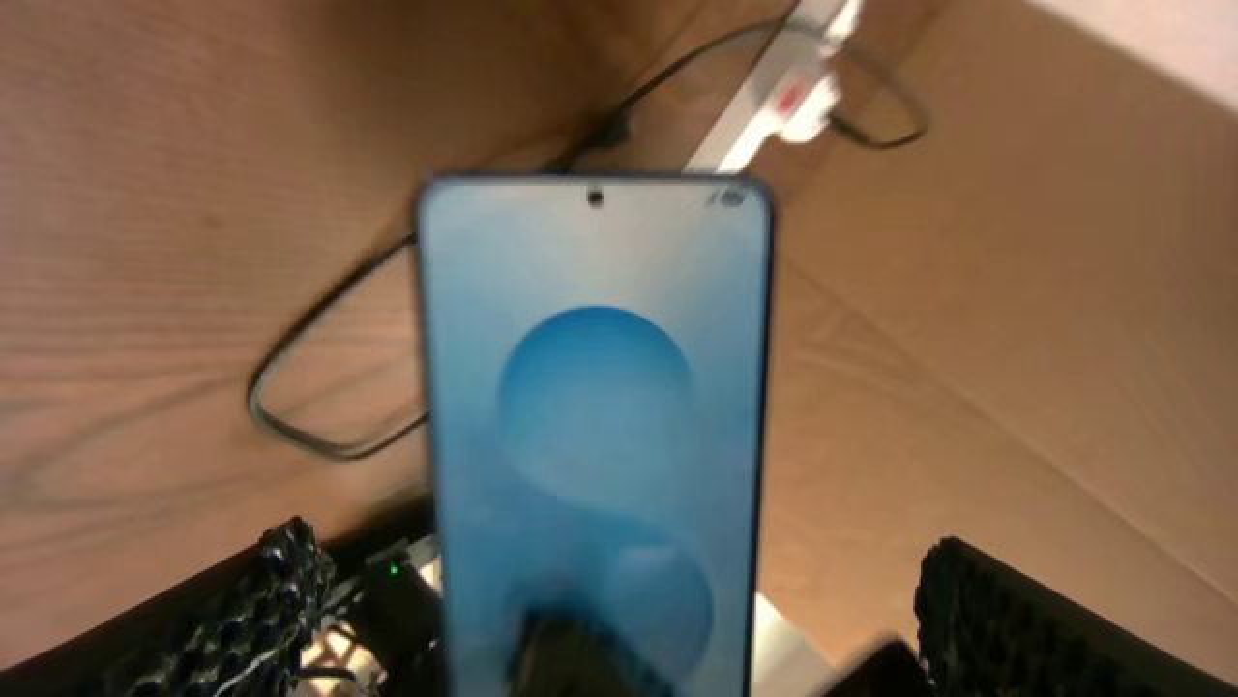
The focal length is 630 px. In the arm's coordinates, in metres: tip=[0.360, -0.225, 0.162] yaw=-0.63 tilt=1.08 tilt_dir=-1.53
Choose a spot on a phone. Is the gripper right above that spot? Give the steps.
Phone: pixel (594, 277)
Spot straight below the gripper: (14, 15)
Error right in the picture: about 0.038 m
Error up in the picture: about -0.010 m
Picture right, in the arm's axes = (cos(yaw), sin(yaw)) = (cos(-0.63), sin(-0.63)) = (0.808, -0.589)
Picture up, in the arm's axes = (-sin(yaw), cos(yaw)) = (0.589, 0.808)
Move = error right * picture right + error up * picture up = 0.038 * (0.808, -0.589) + (-0.010) * (0.589, 0.808) = (0.025, -0.030) m
New position = tip + move = (0.360, -0.225) + (0.025, -0.030) = (0.385, -0.255) m
Length of the move = sqrt(0.025^2 + (-0.030)^2) = 0.039 m
Lined up (within 0.02 m)? 0.039 >= 0.02, so no
